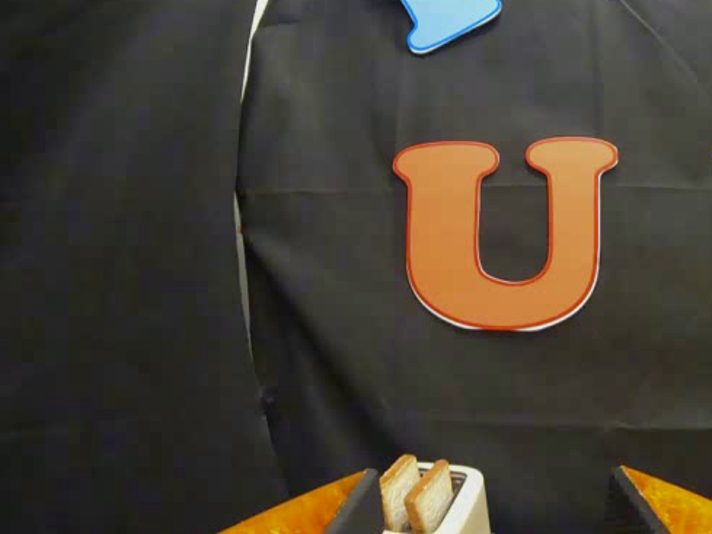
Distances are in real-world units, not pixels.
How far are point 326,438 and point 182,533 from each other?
32.1 cm

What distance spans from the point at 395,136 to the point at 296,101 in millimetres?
196

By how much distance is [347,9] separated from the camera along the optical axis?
705 millimetres

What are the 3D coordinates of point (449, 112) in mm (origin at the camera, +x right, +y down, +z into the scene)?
(120, -250, 621)

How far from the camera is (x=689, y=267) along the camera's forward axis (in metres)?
0.467

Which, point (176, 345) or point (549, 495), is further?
point (176, 345)

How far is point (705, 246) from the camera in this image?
45.7cm

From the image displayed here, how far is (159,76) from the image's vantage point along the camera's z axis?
0.625m

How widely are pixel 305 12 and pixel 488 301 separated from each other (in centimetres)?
66.5

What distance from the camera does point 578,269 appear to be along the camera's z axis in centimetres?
53.3

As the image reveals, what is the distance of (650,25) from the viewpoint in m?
0.479

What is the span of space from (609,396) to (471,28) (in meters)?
0.633

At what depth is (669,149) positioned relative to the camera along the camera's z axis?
479mm

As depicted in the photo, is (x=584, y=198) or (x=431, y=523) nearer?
(x=431, y=523)

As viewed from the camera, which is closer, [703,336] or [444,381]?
[703,336]

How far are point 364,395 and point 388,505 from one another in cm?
25.7

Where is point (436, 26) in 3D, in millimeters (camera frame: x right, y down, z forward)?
(92, -421, 626)

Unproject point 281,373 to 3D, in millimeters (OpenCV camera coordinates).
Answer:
(-127, 189, 734)

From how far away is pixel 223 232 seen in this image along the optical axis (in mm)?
713

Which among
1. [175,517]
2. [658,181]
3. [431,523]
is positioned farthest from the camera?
[175,517]

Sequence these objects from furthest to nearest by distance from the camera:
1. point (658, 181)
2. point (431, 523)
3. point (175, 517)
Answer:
point (175, 517)
point (658, 181)
point (431, 523)

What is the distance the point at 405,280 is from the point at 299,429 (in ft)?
1.107

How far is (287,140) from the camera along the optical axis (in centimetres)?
72.2
